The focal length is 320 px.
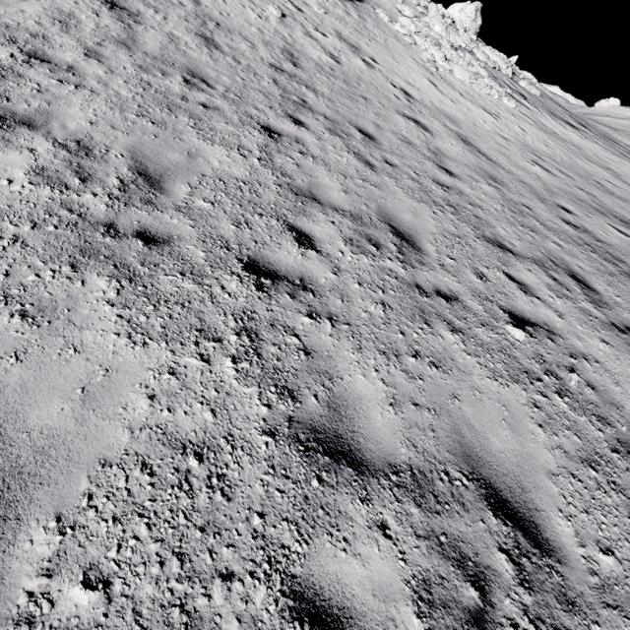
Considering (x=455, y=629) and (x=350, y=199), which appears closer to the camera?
(x=455, y=629)

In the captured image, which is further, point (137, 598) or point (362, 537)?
point (362, 537)

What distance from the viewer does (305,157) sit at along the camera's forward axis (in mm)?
6258

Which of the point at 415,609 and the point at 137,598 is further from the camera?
the point at 415,609

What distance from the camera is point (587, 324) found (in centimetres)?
552

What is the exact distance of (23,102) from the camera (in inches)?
181

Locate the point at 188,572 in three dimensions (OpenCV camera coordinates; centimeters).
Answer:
(-80, 162, 198)

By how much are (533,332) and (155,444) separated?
526 centimetres

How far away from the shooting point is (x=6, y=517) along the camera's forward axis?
6.25 ft

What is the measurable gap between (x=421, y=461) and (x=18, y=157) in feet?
19.1

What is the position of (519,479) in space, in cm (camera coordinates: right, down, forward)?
(201, 162, 310)

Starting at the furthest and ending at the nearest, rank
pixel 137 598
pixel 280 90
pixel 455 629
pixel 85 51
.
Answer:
pixel 280 90 > pixel 85 51 > pixel 455 629 > pixel 137 598

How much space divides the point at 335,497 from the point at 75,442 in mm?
1964

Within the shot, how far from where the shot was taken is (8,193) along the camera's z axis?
3543 millimetres

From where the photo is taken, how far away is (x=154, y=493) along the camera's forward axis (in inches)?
86.1

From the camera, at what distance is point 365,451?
2.83m

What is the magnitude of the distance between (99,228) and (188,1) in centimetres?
1084

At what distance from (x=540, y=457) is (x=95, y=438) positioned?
13.7ft

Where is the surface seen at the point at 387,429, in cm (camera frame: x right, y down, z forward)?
(70, 110, 303)

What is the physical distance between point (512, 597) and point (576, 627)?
0.53m

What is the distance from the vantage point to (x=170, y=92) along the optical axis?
6.20 m

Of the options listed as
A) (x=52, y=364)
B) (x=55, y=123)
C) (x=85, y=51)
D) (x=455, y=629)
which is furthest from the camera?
(x=85, y=51)

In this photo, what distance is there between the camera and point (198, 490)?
2273 millimetres
